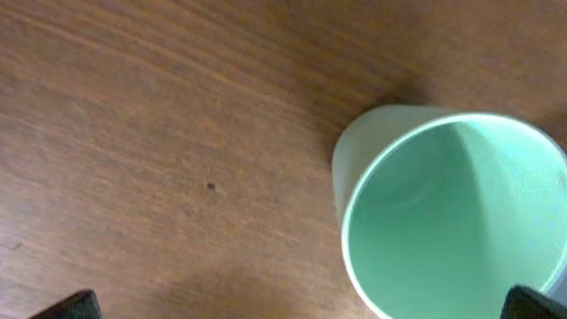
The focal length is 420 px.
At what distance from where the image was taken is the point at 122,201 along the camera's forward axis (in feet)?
0.68

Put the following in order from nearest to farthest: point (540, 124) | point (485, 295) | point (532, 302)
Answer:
point (532, 302) → point (485, 295) → point (540, 124)

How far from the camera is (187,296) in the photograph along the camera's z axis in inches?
8.80

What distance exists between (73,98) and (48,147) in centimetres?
2.7

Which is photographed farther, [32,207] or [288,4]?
[32,207]

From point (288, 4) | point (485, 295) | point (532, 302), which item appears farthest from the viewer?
point (288, 4)

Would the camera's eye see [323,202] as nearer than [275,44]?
No

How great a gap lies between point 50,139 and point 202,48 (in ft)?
0.27

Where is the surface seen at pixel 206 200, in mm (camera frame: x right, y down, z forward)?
(-38, 20, 209)

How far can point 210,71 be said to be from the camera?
0.19 metres

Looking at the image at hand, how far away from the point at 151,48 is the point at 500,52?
0.536 feet

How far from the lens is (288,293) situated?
0.741 ft

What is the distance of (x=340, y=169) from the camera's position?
171mm

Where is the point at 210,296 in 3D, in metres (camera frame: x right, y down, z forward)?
(-0.039, 0.073, 0.224)

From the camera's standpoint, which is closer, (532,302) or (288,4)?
(532,302)

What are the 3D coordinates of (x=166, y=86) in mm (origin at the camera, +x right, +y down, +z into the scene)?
(-53, -33, 194)

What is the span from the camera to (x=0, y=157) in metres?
0.20

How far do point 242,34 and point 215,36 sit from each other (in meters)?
0.01

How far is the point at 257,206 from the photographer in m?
0.21

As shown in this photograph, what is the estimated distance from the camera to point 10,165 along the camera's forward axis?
200mm

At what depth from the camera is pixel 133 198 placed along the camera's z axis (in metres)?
0.21

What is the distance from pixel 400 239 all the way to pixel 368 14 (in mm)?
103

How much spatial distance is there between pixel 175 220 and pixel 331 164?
8.2 centimetres
